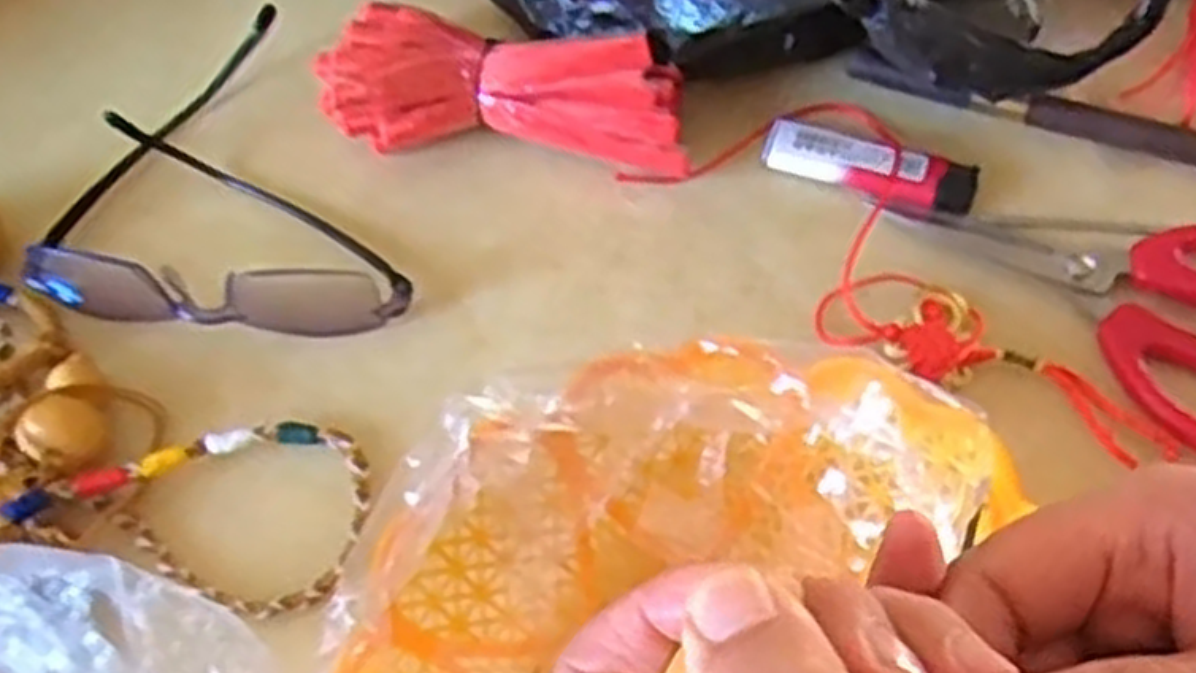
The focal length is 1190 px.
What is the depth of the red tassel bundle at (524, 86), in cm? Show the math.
Edge pixels: (315, 69), (680, 103)
Physical span ~ 13.8 cm
Span in the image = sqrt((680 - 315)**2 + (103 - 69)**2) = 367 px
Depth = focal length * physical span / span in the image = 1190 * 13.8 / 367 = 44.7 cm
